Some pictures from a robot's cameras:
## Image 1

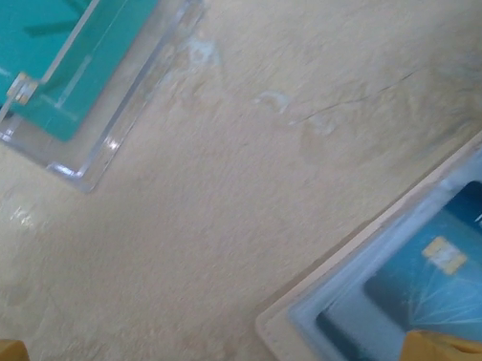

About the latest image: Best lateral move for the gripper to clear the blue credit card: left.
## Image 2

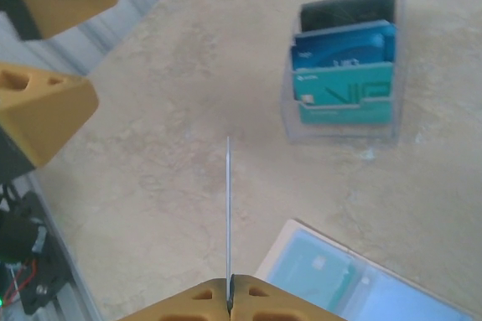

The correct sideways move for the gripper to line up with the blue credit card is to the right.
